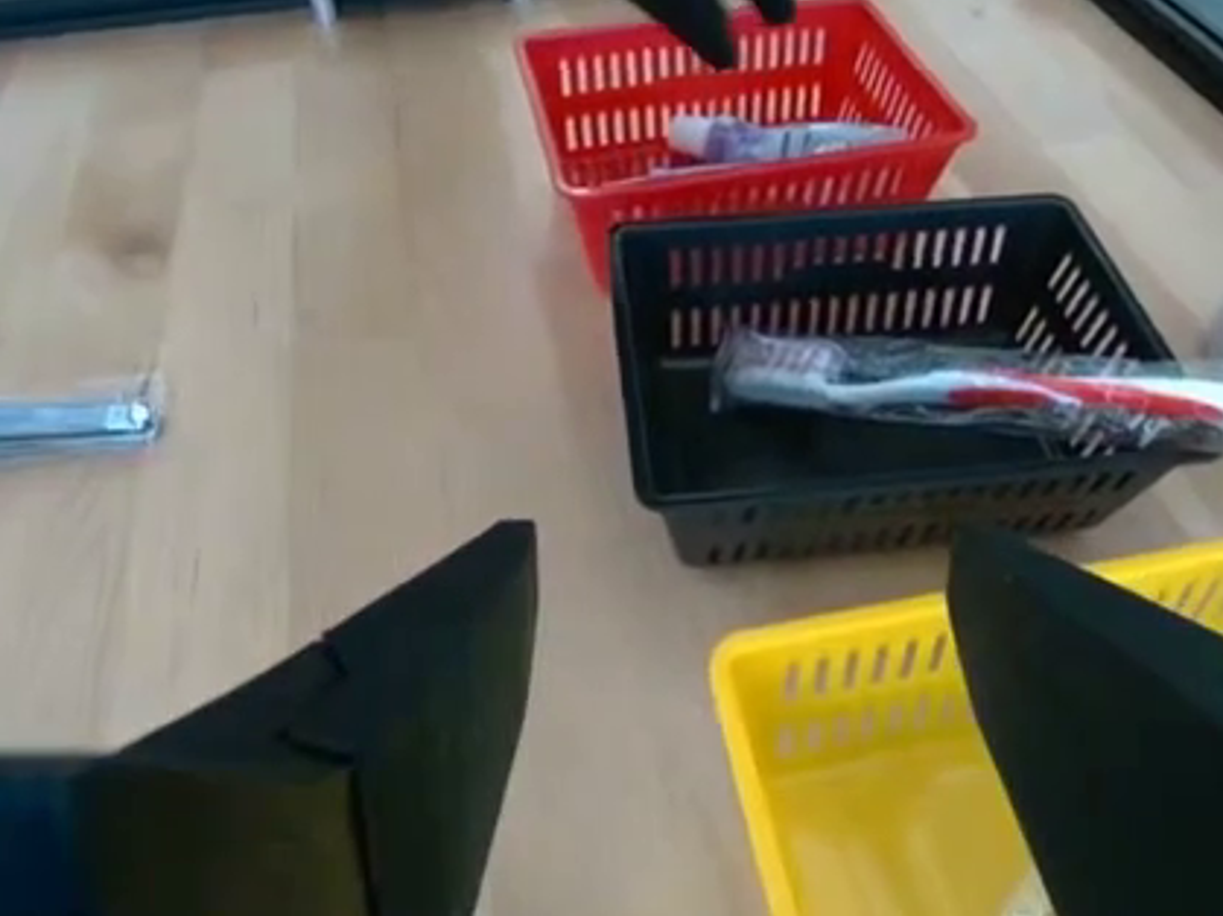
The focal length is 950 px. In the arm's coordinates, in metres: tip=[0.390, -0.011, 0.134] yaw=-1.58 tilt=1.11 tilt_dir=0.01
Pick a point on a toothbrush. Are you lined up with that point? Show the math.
Toothbrush: at (780, 369)
Where the gripper would land if lowered vertically: (732, 840)
Gap right in the image: about 0.024 m
Gap up in the image: about 0.157 m
Image right, in the arm's axes = (cos(yaw), sin(yaw)) = (cos(-1.58), sin(-1.58)) = (-0.009, -1.000)
Image up, in the arm's axes = (-sin(yaw), cos(yaw)) = (1.000, -0.009)
Move = gap right * image right + gap up * image up = 0.024 * (-0.009, -1.000) + 0.157 * (1.000, -0.009) = (0.157, -0.025) m
Target = tip + move = (0.390, -0.011) + (0.157, -0.025) = (0.547, -0.036) m
Distance to move = sqrt(0.157^2 + (-0.025)^2) = 0.159 m
Lined up (within 0.02 m)? 0.159 >= 0.02, so no
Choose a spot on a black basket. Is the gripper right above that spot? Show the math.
Black basket: at (950, 272)
Where the gripper would land if lowered vertically: (732, 840)
Gap right in the image: about 0.084 m
Gap up in the image: about 0.196 m
Image right, in the arm's axes = (cos(yaw), sin(yaw)) = (cos(-1.58), sin(-1.58)) = (-0.009, -1.000)
Image up, in the arm's axes = (-sin(yaw), cos(yaw)) = (1.000, -0.009)
Move = gap right * image right + gap up * image up = 0.084 * (-0.009, -1.000) + 0.196 * (1.000, -0.009) = (0.195, -0.086) m
Target = tip + move = (0.390, -0.011) + (0.195, -0.086) = (0.585, -0.097) m
Distance to move = sqrt(0.195^2 + (-0.086)^2) = 0.213 m
Lined up (within 0.02 m)? 0.213 >= 0.02, so no
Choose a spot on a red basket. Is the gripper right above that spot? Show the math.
Red basket: at (827, 68)
Where the gripper would land if lowered vertically: (732, 840)
Gap right in the image: about 0.056 m
Gap up in the image: about 0.331 m
Image right, in the arm's axes = (cos(yaw), sin(yaw)) = (cos(-1.58), sin(-1.58)) = (-0.009, -1.000)
Image up, in the arm's axes = (-sin(yaw), cos(yaw)) = (1.000, -0.009)
Move = gap right * image right + gap up * image up = 0.056 * (-0.009, -1.000) + 0.331 * (1.000, -0.009) = (0.330, -0.059) m
Target = tip + move = (0.390, -0.011) + (0.330, -0.059) = (0.720, -0.070) m
Distance to move = sqrt(0.330^2 + (-0.059)^2) = 0.335 m
Lined up (within 0.02 m)? 0.335 >= 0.02, so no
